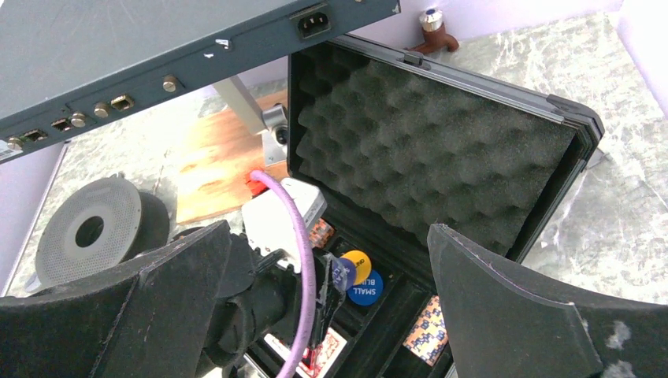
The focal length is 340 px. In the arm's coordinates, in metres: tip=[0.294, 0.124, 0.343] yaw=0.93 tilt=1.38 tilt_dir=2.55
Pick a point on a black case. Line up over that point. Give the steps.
Black case: at (374, 327)
Spot straight below the gripper: (410, 321)
Error right in the picture ≈ -0.045 m
Error up in the picture ≈ -0.005 m
Picture right, in the arm's axes = (cos(yaw), sin(yaw)) = (cos(0.93), sin(0.93)) = (0.598, 0.802)
Picture up, in the arm's axes = (-sin(yaw), cos(yaw)) = (-0.802, 0.598)
Move = error right * picture right + error up * picture up = -0.045 * (0.598, 0.802) + (-0.005) * (-0.802, 0.598) = (-0.023, -0.039) m
Target = tip + move = (0.294, 0.124) + (-0.023, -0.039) = (0.271, 0.085) m
Length of the move = sqrt((-0.023)^2 + (-0.039)^2) = 0.045 m
Lined up to begin with (within 0.02 m)? 0.045 >= 0.02, so no
